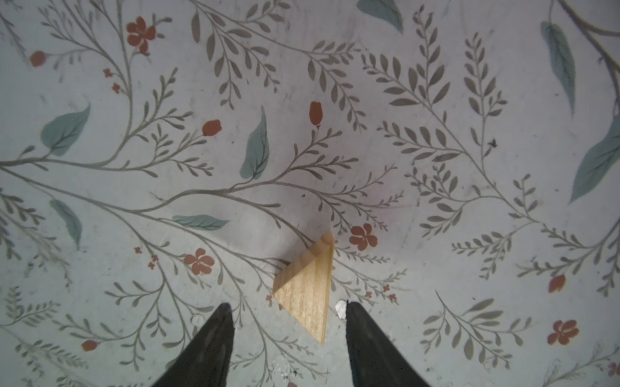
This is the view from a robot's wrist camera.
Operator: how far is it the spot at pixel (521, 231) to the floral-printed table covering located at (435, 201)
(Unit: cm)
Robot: about 4.7 centimeters
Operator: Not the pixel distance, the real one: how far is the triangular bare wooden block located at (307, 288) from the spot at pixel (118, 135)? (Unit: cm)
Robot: about 11.7 centimeters
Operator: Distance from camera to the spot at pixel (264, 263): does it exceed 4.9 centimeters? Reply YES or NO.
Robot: YES
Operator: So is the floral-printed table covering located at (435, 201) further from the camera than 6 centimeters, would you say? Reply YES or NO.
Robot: YES
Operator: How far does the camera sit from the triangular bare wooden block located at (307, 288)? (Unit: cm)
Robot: about 10.6 centimeters
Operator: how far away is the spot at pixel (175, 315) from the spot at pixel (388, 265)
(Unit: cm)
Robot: about 12.6 centimeters
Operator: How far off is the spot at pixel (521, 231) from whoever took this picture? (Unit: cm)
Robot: about 11.1 centimeters
